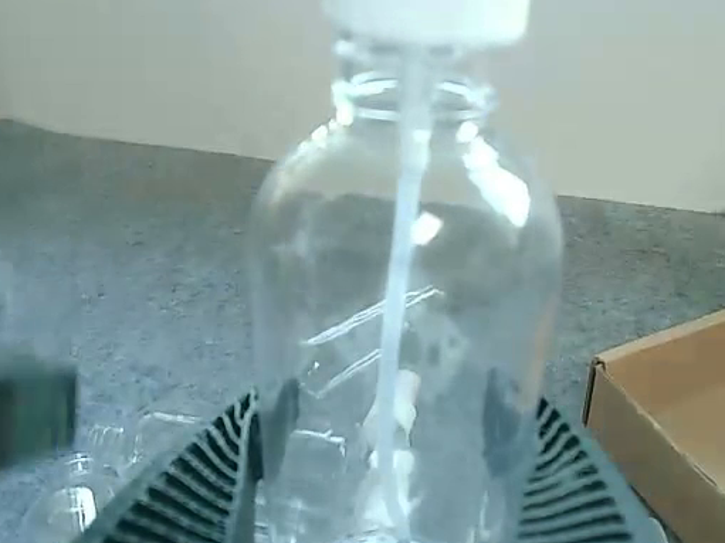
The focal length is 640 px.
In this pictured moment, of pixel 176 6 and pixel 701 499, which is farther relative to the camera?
pixel 176 6

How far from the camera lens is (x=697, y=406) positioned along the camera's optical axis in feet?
0.925

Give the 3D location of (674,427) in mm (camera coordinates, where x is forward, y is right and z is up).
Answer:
(272, 133, -66)

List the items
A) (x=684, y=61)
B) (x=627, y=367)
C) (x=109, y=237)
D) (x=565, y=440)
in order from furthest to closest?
(x=109, y=237)
(x=684, y=61)
(x=627, y=367)
(x=565, y=440)

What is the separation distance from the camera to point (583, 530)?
0.088 metres

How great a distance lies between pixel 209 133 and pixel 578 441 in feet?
1.778

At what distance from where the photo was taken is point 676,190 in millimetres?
434

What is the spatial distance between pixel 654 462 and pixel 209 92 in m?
0.470

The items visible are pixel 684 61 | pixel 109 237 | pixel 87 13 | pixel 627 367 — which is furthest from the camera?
pixel 87 13

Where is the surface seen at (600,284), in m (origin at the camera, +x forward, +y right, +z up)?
(0.369, 0.138, -0.007)

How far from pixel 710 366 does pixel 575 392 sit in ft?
0.189

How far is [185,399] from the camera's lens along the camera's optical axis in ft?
1.043

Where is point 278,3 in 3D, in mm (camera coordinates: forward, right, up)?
(490, -64, 205)

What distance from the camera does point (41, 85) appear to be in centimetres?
65.8

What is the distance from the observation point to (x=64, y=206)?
0.528 m

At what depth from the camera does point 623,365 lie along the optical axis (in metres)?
0.254

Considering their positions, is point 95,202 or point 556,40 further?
point 95,202

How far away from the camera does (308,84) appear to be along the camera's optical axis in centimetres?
51.6

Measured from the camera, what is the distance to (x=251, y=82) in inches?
21.28

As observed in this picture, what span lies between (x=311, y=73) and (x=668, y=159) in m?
0.272

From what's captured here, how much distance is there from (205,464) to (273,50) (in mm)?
469

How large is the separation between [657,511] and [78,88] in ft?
2.028

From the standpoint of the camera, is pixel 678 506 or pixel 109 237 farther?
pixel 109 237
